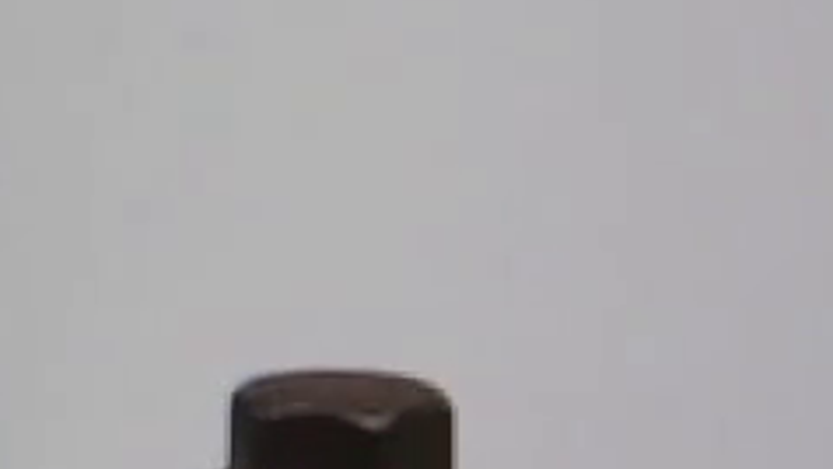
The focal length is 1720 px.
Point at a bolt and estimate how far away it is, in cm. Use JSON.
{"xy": [341, 460], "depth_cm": 10.6}
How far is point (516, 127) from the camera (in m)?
0.69
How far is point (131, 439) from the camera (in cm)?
79.1
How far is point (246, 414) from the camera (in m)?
0.11
